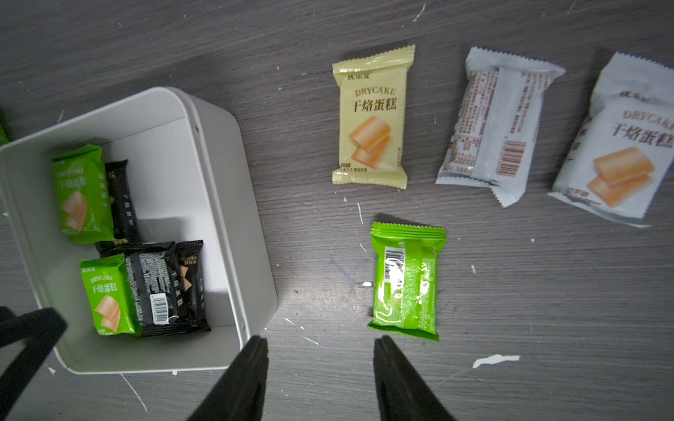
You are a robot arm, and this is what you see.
Along the viewing direction, how far away is the green packet seen at x=408, y=246 (m)? Roughly is fine.

0.18 m

Along the viewing direction, how far away is the off-white storage box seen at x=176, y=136 (m)? Roughly is fine.

0.21 m

Along the viewing direction, how far away is the black packet seen at x=127, y=235 (m)? Roughly is fine.

0.22 m

Along the viewing direction, how far away is the yellow packet seen at x=370, y=79 (m)? Roughly is fine.

0.16 m

left/right + up/down from the gripper axis to the off-white storage box
Use m. Roughly is fine.

left by 0.14 m and up by 0.05 m

Does the end effector need a leftward or rightward shift to align with the green packet seen at x=408, y=246?

right

Test item: indicate whether the yellow packet seen at x=370, y=79 is located left or right of the gripper.

right

The black packet seen at x=127, y=235 on the left side of the tool? (yes/no)

yes

